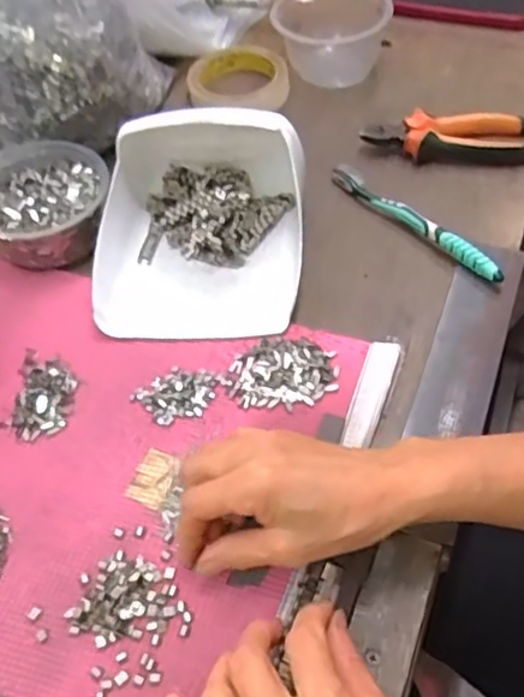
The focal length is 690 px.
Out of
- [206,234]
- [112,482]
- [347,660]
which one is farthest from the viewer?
[206,234]

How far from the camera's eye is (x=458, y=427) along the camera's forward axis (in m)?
0.446

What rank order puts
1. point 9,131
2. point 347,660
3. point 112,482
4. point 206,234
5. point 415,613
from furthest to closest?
point 9,131
point 206,234
point 112,482
point 415,613
point 347,660

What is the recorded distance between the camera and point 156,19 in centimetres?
66.3

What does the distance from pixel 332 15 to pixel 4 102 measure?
0.355 metres

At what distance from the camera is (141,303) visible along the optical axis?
0.539 m

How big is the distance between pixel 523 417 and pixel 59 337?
948 mm

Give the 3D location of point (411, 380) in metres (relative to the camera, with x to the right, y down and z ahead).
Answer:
(0.106, 0.023, 0.478)

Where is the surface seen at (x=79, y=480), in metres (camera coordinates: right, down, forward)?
(-0.115, 0.085, 0.459)

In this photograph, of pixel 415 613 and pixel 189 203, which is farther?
pixel 189 203

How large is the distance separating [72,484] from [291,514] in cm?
17.1

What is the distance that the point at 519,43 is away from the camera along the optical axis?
70.8 centimetres

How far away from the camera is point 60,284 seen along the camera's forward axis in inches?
22.34

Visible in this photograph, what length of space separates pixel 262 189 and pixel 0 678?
411 mm

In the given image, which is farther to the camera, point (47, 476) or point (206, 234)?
point (206, 234)

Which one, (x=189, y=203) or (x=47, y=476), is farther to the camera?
(x=189, y=203)

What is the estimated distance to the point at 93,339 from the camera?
0.523 meters

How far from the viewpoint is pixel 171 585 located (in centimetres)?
40.4

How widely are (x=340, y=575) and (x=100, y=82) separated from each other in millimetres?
436

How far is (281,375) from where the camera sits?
0.476 m

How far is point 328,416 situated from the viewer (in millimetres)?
458

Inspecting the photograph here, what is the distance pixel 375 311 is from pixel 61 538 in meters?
0.265

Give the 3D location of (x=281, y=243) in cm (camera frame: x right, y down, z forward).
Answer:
(1.7, -8.4, 56.0)
